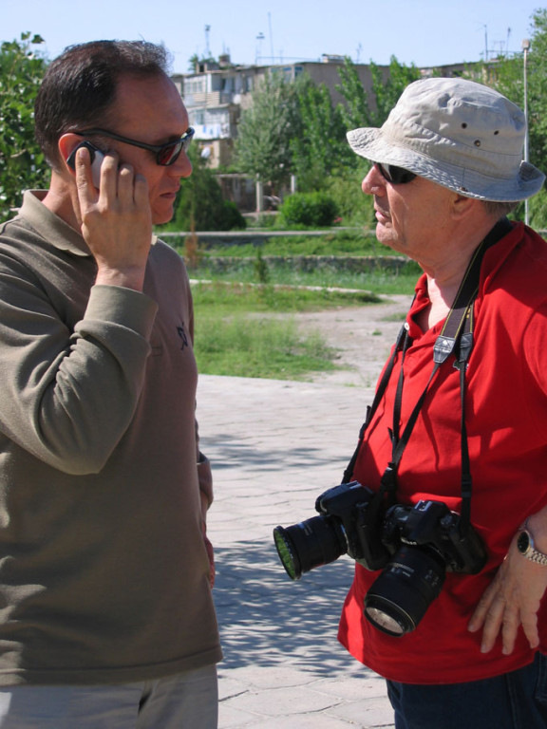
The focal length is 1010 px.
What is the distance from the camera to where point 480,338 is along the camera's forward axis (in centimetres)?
211

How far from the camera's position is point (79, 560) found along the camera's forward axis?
1.83m

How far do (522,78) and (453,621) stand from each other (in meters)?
38.4

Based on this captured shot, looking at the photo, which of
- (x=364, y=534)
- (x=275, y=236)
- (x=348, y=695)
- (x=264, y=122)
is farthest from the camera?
(x=264, y=122)

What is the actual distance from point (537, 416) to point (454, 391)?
0.18m

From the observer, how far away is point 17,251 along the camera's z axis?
1854 mm

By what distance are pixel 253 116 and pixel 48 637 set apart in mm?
70321

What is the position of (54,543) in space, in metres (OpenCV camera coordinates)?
(-0.39, 0.32, 1.80)

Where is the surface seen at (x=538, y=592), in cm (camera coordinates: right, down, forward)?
(55, 47, 209)

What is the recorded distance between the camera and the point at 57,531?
1.80 m

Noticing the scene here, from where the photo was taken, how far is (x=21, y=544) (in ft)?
5.97

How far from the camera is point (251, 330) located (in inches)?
630

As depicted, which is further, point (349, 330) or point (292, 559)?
point (349, 330)

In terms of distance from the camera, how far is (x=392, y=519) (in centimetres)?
214

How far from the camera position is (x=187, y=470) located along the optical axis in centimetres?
202

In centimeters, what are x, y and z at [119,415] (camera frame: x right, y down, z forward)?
(-26, 9, 174)

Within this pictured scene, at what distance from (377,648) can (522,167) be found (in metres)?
1.16

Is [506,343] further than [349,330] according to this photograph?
No

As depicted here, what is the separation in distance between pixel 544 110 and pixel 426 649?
37063mm

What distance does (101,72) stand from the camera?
1.89 metres

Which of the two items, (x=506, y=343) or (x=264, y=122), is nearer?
(x=506, y=343)

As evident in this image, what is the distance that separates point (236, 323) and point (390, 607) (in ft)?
47.3

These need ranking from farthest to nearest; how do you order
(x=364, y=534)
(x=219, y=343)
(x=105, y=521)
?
(x=219, y=343) → (x=364, y=534) → (x=105, y=521)
